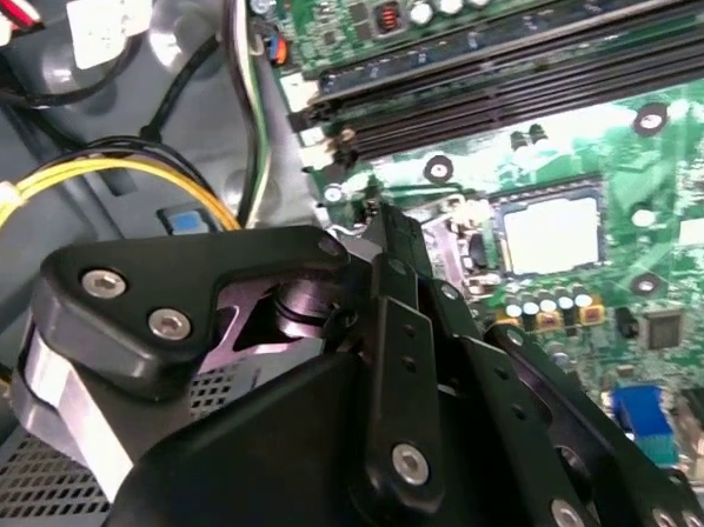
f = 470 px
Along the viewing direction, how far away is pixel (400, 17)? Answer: 145 millimeters
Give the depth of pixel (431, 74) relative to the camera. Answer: 156 millimeters
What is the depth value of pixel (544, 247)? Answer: 188 millimeters
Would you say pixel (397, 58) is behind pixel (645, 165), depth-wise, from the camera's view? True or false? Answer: false
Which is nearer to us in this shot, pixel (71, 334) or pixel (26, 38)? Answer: pixel (71, 334)
